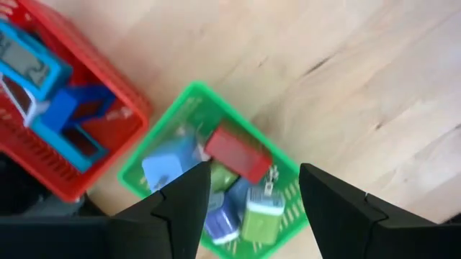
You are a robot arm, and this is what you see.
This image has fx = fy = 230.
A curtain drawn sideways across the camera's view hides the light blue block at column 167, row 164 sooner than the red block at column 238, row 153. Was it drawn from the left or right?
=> left
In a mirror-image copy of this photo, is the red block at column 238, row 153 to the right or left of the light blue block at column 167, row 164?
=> left
